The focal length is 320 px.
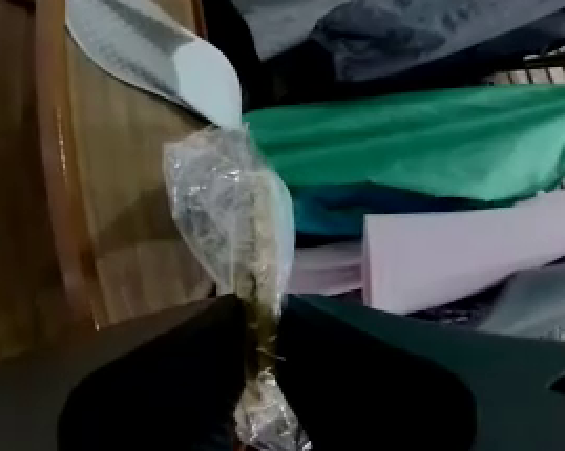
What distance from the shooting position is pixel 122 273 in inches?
9.18

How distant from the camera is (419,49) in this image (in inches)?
12.06

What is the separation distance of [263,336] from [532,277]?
1.178 feet

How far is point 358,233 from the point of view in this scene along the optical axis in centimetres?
48.0

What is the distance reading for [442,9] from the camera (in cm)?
28.9

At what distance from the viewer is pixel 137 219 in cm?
25.5

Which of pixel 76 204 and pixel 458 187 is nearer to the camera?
pixel 76 204

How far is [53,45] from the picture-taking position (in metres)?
0.154

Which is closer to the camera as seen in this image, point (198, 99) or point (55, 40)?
point (55, 40)

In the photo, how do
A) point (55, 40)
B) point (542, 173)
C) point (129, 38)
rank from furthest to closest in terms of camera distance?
point (542, 173), point (129, 38), point (55, 40)

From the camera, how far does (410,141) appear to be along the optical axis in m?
0.366

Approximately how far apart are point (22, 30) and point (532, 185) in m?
0.706

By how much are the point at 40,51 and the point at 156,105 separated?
0.143 m

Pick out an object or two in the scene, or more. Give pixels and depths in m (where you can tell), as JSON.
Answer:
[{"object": "brown wooden cart shelf", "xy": [99, 229], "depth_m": 0.213}, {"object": "clear-plastic-wrapped white slipper", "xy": [232, 217]}]

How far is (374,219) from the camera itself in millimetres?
374

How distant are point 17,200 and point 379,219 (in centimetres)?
43.3

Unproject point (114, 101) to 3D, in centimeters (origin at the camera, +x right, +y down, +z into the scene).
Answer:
(-14.4, -10.0, 23.3)

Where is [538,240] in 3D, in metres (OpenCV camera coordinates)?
(0.296, 0.034, 0.327)
